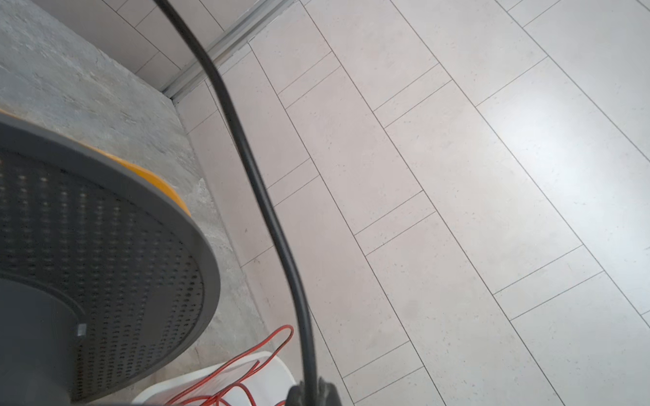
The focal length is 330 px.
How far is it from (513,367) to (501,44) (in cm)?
45.5

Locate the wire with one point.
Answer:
(263, 191)

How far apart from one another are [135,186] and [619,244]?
0.560 metres

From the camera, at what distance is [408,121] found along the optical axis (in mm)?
563

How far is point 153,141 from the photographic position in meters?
0.524

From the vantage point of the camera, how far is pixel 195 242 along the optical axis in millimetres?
127

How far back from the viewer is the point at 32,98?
1.137ft

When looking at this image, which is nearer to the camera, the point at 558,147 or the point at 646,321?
the point at 646,321

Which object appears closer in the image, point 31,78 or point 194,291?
point 194,291

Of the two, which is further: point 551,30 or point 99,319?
point 551,30

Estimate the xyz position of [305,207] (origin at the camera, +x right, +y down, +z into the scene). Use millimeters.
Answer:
(-38, 11, 586)

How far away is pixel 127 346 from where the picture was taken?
161 millimetres

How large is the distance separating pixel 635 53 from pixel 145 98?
754 mm

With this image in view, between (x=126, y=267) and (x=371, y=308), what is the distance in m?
0.441

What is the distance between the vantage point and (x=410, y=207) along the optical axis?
53.2 cm

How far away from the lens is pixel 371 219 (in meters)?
0.548

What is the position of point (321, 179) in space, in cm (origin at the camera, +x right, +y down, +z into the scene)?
(-0.9, -3.7, 58.8)

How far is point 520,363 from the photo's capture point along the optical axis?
0.444m
